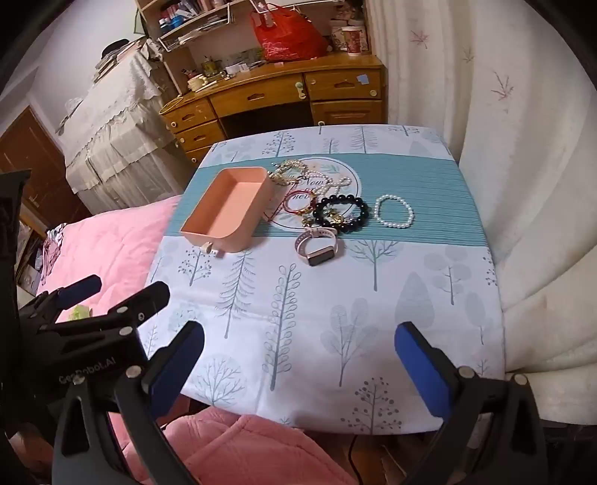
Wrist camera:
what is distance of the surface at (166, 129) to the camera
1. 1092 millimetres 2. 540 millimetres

1

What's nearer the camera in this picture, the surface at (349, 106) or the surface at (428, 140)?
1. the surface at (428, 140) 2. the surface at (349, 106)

1

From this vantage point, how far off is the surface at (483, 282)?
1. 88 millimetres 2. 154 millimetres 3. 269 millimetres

3

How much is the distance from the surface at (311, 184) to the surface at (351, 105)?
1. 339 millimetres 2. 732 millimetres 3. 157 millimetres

2

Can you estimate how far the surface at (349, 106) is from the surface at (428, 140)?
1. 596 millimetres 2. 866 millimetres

1

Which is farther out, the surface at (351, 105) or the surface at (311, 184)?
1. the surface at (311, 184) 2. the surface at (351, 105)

2

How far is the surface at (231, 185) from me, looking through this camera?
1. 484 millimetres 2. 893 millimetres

1

